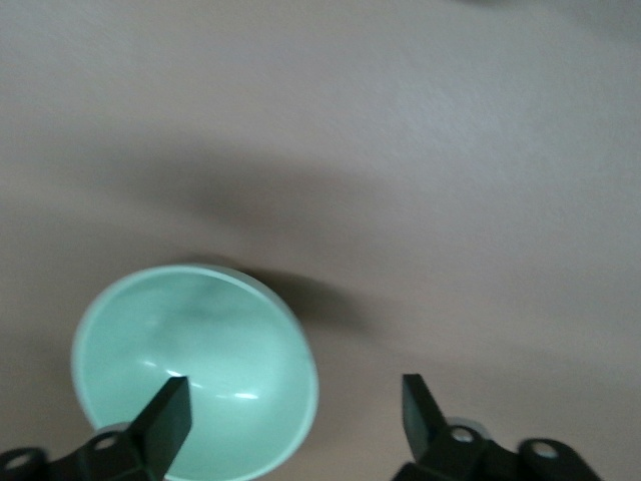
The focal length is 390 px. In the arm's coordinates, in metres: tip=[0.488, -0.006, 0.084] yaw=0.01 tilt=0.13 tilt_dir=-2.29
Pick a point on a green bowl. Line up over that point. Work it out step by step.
Green bowl: pixel (203, 323)
Where the gripper would land: (316, 305)
Gap right in the image ≈ -0.073 m
Gap up in the image ≈ -0.010 m
Image right, in the arm's axes = (cos(yaw), sin(yaw)) = (cos(0.01), sin(0.01)) = (1.000, 0.010)
Image up, in the arm's axes = (-sin(yaw), cos(yaw)) = (-0.010, 1.000)
Move = gap right × image right + gap up × image up = -0.073 × (1.000, 0.010) + (-0.010) × (-0.010, 1.000) = (-0.073, -0.011) m
New position = tip + move = (0.488, -0.006) + (-0.073, -0.011) = (0.415, -0.017) m
Distance to move = √((-0.073)² + (-0.011)²) = 0.074 m
Lined up to begin with (within 0.02 m)? 0.074 ≥ 0.02, so no
